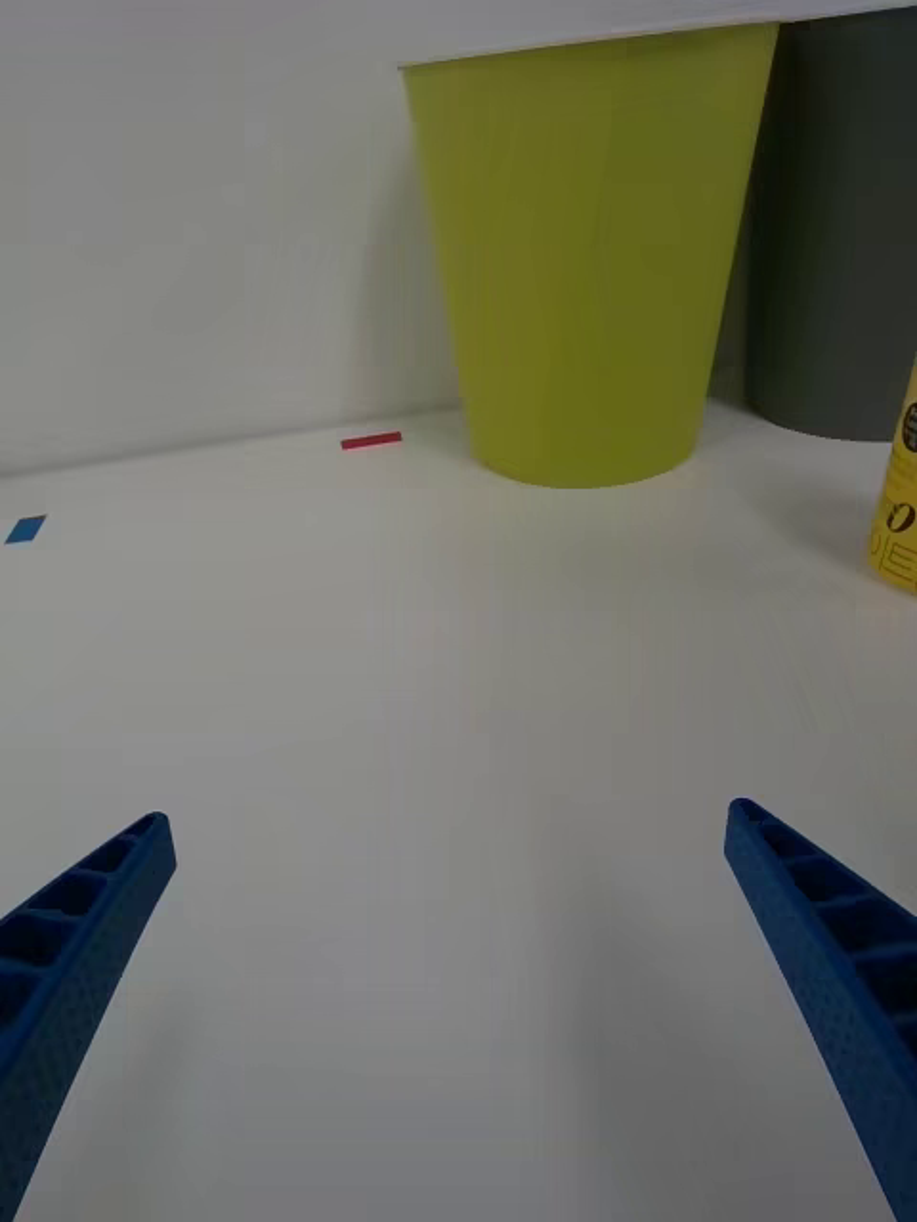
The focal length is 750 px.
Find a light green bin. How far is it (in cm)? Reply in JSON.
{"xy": [581, 266], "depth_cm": 39.0}
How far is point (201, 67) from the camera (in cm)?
46.1
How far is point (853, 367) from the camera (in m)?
0.47
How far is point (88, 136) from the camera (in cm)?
47.4
